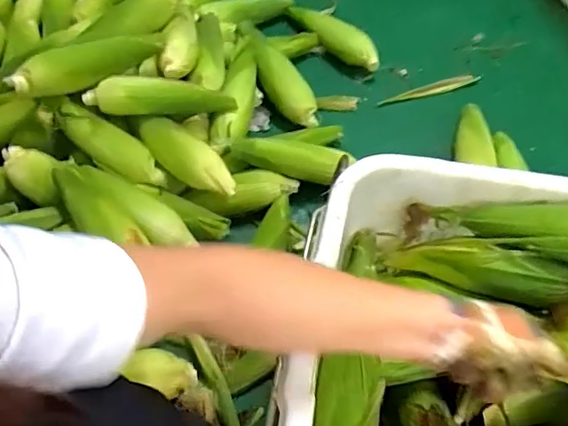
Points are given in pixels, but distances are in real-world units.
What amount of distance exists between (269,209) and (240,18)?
0.446 meters

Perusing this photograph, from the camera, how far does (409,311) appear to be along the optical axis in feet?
1.324

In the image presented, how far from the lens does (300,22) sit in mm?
1075

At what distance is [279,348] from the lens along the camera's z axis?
0.386 metres

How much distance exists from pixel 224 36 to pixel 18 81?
0.426m

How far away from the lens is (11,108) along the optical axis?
84.9 cm

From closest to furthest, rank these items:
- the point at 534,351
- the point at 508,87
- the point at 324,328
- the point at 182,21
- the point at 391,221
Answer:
1. the point at 324,328
2. the point at 534,351
3. the point at 391,221
4. the point at 182,21
5. the point at 508,87

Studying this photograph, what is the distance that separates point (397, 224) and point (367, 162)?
0.356ft

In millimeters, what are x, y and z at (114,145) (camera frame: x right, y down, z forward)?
(-265, -105, 782)

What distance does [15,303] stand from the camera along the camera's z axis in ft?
0.720

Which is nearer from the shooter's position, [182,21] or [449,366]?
[449,366]

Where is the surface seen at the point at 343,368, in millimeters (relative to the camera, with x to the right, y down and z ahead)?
(63, 168, 555)

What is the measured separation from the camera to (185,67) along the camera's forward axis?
2.748 ft

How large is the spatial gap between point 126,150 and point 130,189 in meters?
0.069

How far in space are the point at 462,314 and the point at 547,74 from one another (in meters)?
0.817

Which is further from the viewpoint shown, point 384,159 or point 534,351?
point 384,159

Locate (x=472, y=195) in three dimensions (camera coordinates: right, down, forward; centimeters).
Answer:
(20.9, -1.9, 58.4)

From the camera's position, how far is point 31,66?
720 mm

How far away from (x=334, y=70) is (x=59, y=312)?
918mm

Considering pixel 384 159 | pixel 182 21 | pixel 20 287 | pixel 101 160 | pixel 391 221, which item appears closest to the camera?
pixel 20 287

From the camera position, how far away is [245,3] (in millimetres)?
1037

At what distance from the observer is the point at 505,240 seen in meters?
0.565

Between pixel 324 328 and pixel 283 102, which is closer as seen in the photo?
pixel 324 328
